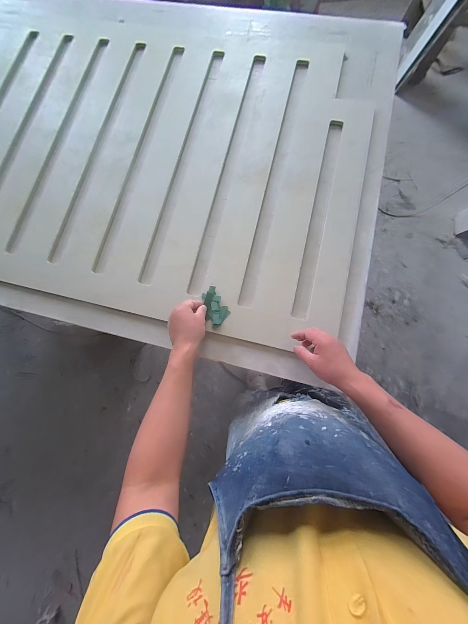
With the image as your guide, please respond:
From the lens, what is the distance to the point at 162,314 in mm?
552

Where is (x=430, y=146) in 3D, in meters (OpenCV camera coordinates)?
(1.521, -1.280, 1.625)

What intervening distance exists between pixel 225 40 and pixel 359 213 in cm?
72.7

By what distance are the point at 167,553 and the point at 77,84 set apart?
3.883ft

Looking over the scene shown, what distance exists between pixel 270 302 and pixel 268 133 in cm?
50.9

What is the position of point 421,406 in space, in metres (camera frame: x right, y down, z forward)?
(1.195, 0.605, 1.336)

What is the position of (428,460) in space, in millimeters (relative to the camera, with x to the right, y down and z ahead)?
(286, 219, 308)

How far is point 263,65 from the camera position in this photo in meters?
0.67

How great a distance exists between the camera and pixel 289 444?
263 millimetres

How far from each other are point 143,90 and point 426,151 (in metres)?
2.12

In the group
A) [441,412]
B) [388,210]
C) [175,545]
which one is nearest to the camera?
[175,545]

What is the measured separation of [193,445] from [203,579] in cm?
128.7

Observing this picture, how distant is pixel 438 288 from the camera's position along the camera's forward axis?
4.803 feet

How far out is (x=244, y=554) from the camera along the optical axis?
7.44 inches

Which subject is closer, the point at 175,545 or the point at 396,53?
the point at 175,545

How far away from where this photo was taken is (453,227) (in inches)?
59.20

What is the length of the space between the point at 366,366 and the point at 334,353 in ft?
4.11

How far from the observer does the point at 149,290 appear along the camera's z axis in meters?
0.56

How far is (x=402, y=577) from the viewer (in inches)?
6.12

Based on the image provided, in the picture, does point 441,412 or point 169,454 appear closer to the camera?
point 169,454

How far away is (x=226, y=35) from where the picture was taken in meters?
0.68

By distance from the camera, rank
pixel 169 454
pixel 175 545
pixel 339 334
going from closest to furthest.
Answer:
1. pixel 175 545
2. pixel 169 454
3. pixel 339 334

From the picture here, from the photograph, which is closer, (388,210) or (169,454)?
(169,454)
